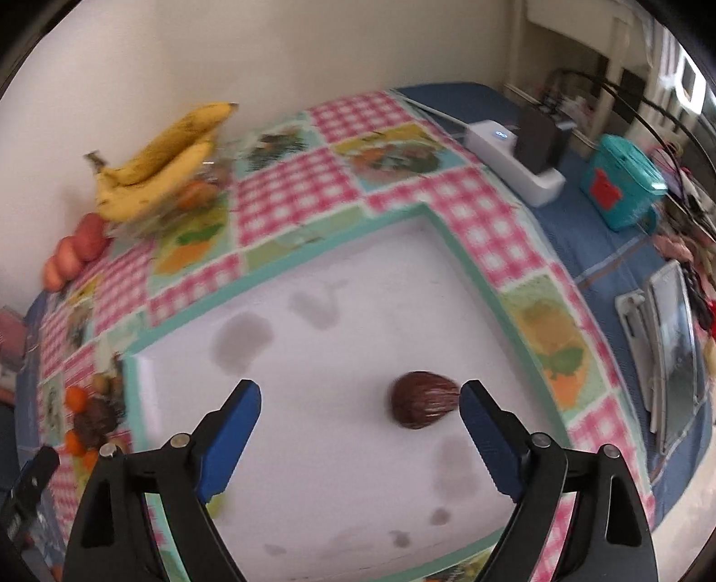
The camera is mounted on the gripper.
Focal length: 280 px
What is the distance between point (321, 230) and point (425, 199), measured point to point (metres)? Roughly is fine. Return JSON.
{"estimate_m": 0.10}
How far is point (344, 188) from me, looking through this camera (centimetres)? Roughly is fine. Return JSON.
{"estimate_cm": 25}
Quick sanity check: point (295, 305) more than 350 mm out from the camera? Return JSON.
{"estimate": false}
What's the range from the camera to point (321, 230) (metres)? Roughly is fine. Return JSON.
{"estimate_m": 0.24}
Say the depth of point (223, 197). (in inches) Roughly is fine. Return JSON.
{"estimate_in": 11}
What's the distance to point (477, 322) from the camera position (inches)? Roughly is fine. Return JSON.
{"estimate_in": 7}
